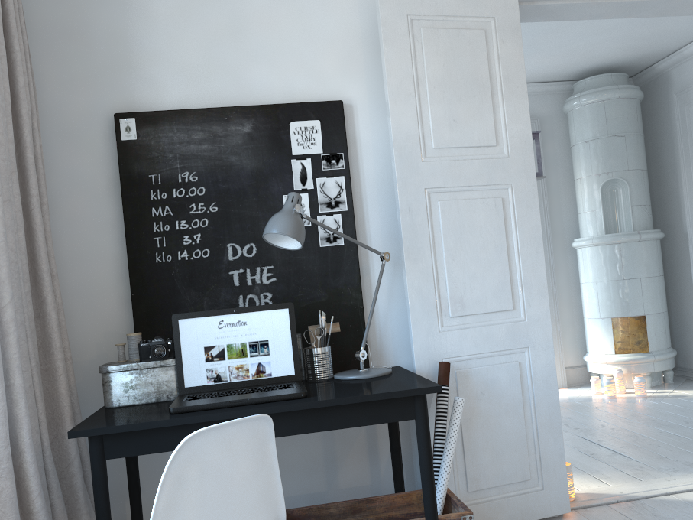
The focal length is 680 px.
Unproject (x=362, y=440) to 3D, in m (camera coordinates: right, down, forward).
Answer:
(0.07, 0.78, 2.91)

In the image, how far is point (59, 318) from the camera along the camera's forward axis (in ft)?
8.62

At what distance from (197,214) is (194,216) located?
0.05ft

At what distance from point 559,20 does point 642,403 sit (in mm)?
3151

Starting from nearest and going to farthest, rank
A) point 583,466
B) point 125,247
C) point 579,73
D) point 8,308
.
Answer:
1. point 8,308
2. point 125,247
3. point 583,466
4. point 579,73

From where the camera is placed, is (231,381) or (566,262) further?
(566,262)

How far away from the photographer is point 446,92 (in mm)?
2911

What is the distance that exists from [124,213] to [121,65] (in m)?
0.63

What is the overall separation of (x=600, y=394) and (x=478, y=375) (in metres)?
3.30

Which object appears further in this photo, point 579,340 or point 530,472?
point 579,340

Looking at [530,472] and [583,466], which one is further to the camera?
[583,466]

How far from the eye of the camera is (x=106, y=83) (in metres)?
2.85

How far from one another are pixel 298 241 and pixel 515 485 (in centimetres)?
146

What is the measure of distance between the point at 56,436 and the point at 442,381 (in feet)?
4.83

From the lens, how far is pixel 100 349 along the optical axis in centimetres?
279

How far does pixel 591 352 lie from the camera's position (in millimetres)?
5972

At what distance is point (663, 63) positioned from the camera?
5.91 m

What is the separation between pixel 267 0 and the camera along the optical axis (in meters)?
2.97

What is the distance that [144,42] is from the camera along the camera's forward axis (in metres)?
2.89

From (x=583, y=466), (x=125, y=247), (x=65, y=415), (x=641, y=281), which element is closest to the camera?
(x=65, y=415)

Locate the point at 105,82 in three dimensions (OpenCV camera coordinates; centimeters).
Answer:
(-100, -73, 285)

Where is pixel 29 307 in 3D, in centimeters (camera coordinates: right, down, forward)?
(-110, 16, 237)

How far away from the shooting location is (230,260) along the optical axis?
9.27 ft
